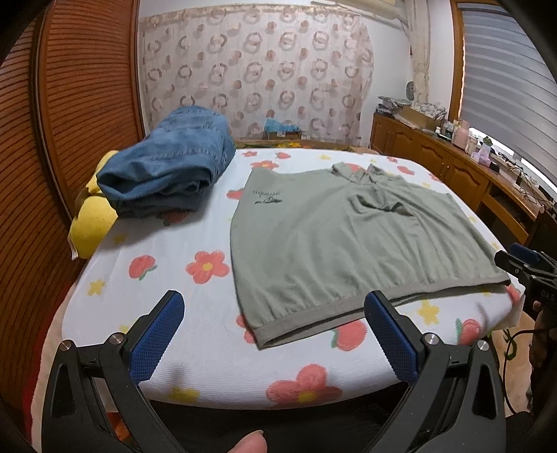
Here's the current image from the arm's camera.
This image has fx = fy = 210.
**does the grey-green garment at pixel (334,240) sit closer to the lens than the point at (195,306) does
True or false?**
False

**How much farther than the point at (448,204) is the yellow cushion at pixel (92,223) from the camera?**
Around 2.7 inches

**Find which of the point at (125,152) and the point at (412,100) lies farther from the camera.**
The point at (412,100)

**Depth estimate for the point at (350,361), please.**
Around 5.1 inches

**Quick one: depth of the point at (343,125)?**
Around 73.2 inches

